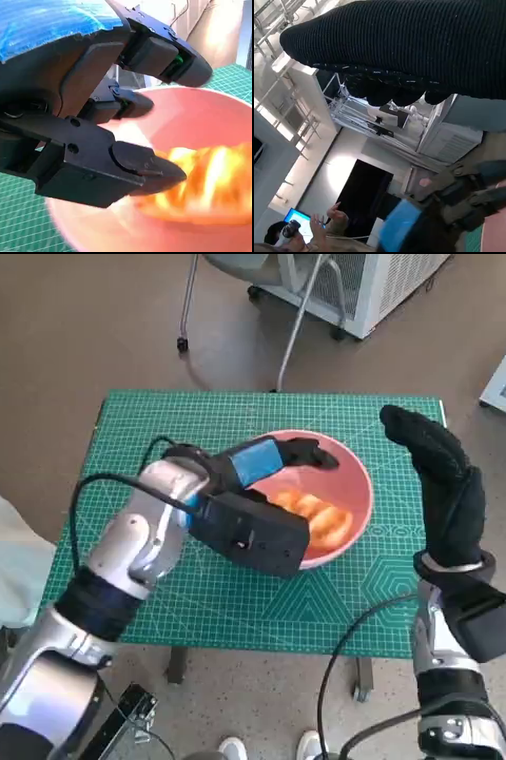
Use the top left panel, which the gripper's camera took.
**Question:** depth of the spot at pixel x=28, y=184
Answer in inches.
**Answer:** 12.2 in

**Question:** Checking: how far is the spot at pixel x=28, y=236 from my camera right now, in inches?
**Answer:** 9.6 in

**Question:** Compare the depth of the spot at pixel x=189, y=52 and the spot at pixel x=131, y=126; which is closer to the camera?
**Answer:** the spot at pixel x=189, y=52

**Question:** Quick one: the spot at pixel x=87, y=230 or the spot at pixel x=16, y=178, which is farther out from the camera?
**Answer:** the spot at pixel x=16, y=178

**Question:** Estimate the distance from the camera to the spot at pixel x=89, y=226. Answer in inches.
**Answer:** 6.3 in

